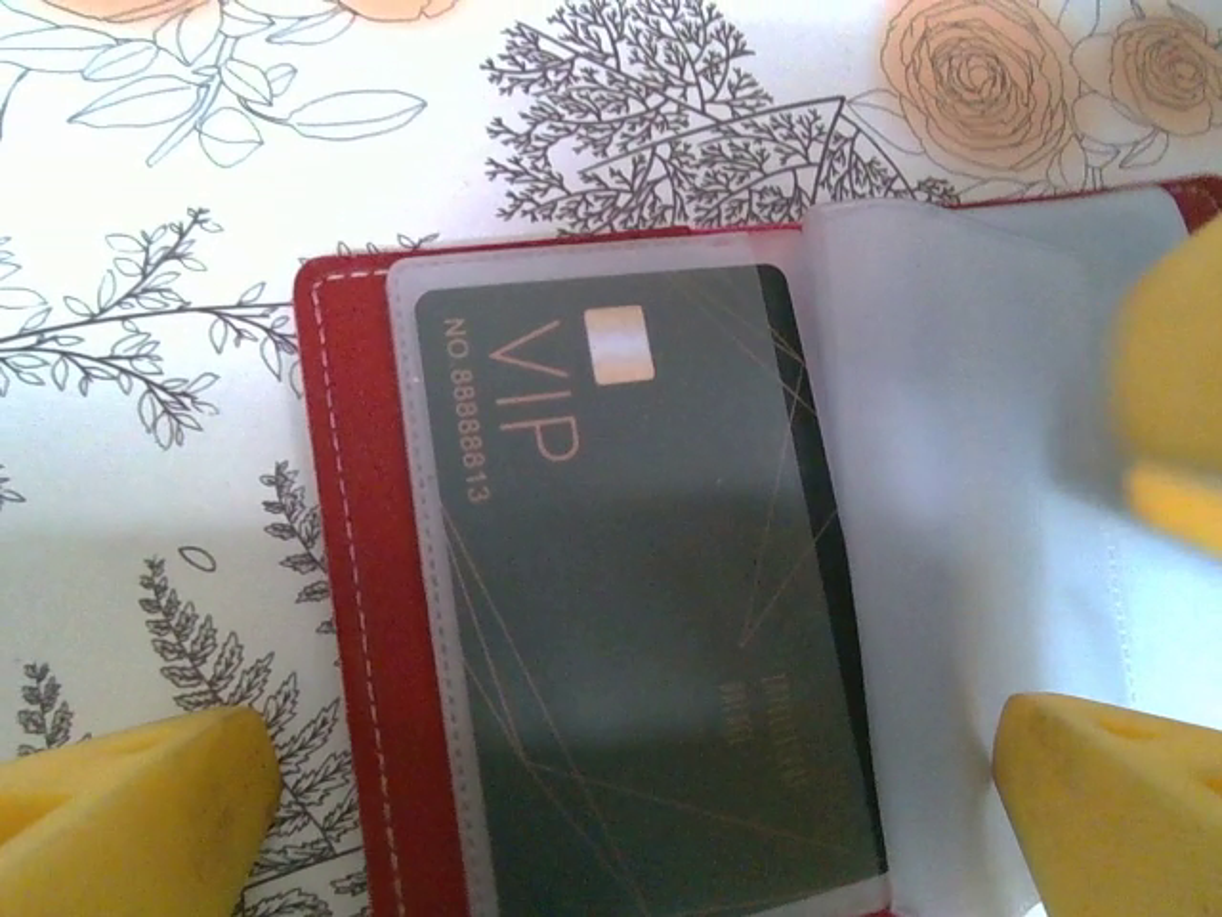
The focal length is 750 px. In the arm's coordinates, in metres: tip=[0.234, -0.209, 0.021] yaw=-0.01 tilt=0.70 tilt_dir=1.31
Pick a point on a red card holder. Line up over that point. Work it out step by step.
Red card holder: at (354, 405)
Spot straight below the gripper: (629, 730)
Offset right in the image ≈ -0.035 m
Offset up in the image ≈ 0.042 m
Image right, in the arm's axes = (cos(yaw), sin(yaw)) = (cos(-0.01), sin(-0.01)) = (1.000, -0.010)
Image up, in the arm's axes = (-sin(yaw), cos(yaw)) = (0.010, 1.000)
Move = offset right · image right + offset up · image up = -0.035 · (1.000, -0.010) + 0.042 · (0.010, 1.000) = (-0.035, 0.042) m
Goal = tip + move = (0.234, -0.209) + (-0.035, 0.042) = (0.199, -0.167) m
Length of the move = √((-0.035)² + 0.042²) = 0.055 m
Lined up already (within 0.02 m)? 0.055 ≥ 0.02, so no
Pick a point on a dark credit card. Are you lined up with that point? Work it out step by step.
Dark credit card: at (652, 568)
Spot straight below the gripper: (629, 730)
Offset right in the image ≈ 0.004 m
Offset up in the image ≈ 0.021 m
Image right, in the arm's axes = (cos(yaw), sin(yaw)) = (cos(-0.01), sin(-0.01)) = (1.000, -0.010)
Image up, in the arm's axes = (-sin(yaw), cos(yaw)) = (0.010, 1.000)
Move = offset right · image right + offset up · image up = 0.004 · (1.000, -0.010) + 0.021 · (0.010, 1.000) = (0.004, 0.021) m
Goal = tip + move = (0.234, -0.209) + (0.004, 0.021) = (0.238, -0.188) m
Length of the move = √(0.004² + 0.021²) = 0.021 m
Lined up (within 0.02 m)? 0.021 ≥ 0.02, so no
